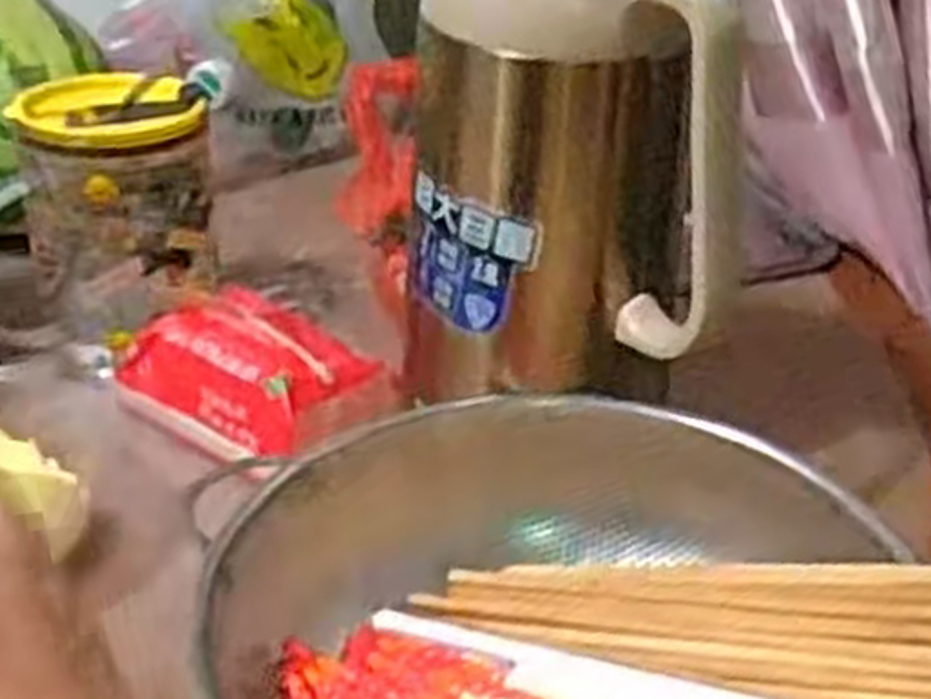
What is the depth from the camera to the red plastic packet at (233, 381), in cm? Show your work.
Opposite edges: (129, 343), (298, 446)
Physical size parallel to the image plane ≈ 10.4 cm
Size in pixels = √((298 − 129)² + (446 − 343)²) = 198 px
Focal length ≈ 1320 px
Depth = focal length × physical size / size in pixels = 1320 × 10.4 / 198 = 69.3 cm
